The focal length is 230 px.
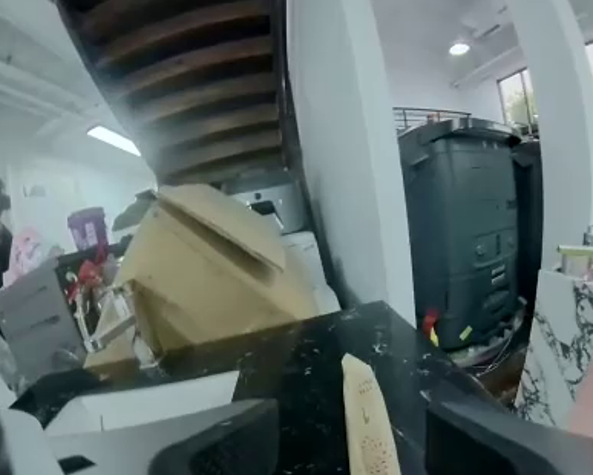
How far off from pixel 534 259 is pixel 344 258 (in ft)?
3.48

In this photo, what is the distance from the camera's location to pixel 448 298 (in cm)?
78.5

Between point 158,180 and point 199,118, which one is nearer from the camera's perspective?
point 199,118

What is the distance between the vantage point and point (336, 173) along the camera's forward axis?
1130 mm

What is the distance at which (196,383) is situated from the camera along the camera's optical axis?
0.32 meters

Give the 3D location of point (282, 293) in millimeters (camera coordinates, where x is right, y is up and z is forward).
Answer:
(-32, -118, 492)

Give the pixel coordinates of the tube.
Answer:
(374,468)

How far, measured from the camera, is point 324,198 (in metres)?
1.59

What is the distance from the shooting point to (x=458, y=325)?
0.77m

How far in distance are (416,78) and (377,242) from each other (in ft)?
23.26

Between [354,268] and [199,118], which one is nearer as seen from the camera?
[354,268]

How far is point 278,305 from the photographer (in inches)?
18.46

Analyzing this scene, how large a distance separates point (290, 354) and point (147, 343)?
0.30 m

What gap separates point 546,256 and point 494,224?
1.273ft

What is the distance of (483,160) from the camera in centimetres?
74.2

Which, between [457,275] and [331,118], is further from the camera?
[331,118]

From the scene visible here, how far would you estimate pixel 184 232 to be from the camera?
1.360 ft

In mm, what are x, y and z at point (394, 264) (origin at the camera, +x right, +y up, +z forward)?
(310, -79, 691)
